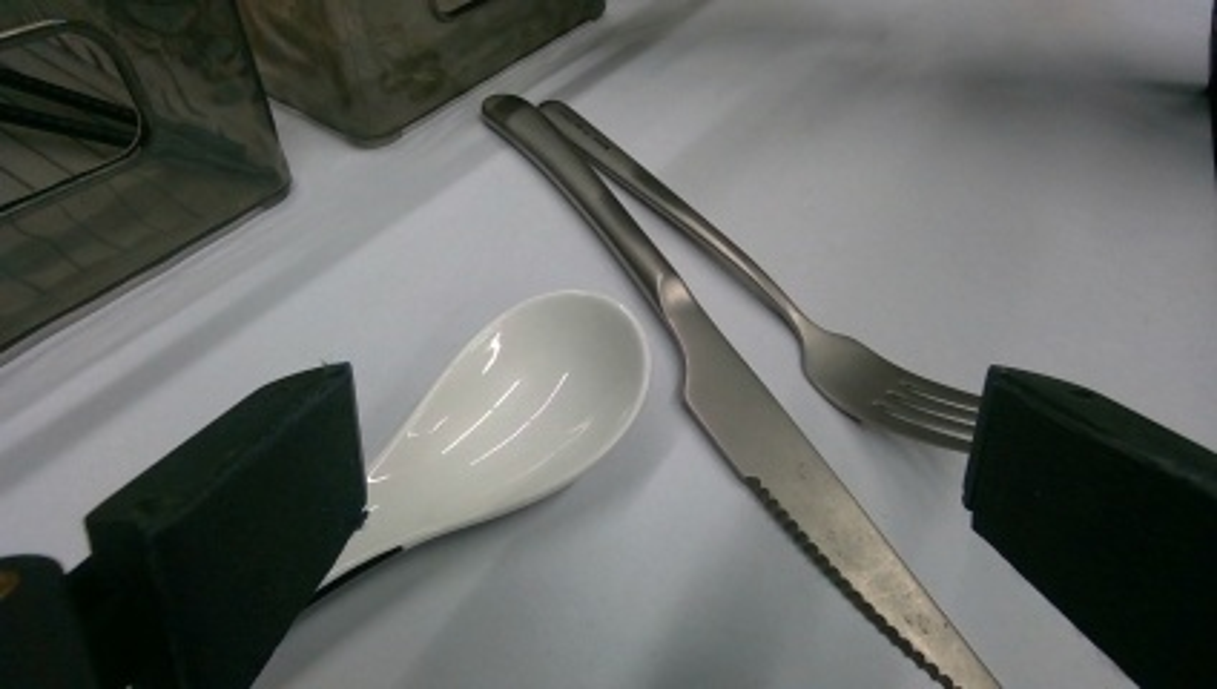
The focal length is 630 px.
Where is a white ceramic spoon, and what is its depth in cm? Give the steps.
Position in the image: (529, 406)
Edges: (372, 561), (624, 309)
Size in pixels = √((624 - 372)² + (561 - 309)²) = 356 px
Real size ≈ 7.3 cm
Depth = focal length × real size / size in pixels = 630 × 7.3 / 356 = 12.9 cm
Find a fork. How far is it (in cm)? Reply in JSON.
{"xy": [879, 394], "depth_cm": 15.9}
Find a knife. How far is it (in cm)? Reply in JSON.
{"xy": [744, 423], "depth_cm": 15.0}
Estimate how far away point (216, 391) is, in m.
0.14
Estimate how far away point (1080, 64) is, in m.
0.31
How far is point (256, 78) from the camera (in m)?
0.16
